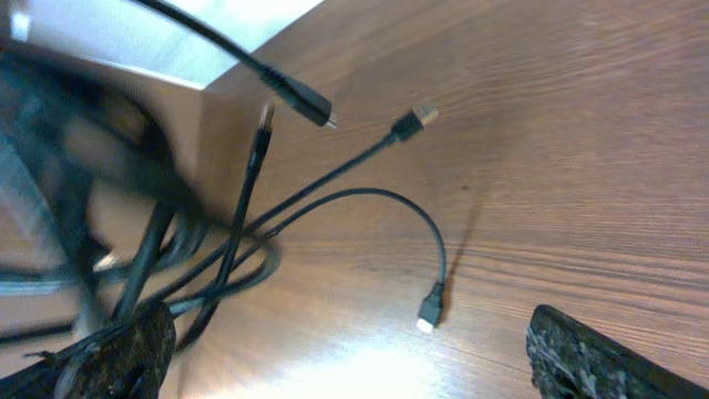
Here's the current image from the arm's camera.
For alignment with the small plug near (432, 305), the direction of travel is right.
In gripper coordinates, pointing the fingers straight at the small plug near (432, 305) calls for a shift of 8.2 cm right and 18.3 cm down.
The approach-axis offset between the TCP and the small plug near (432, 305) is 22.0 cm.
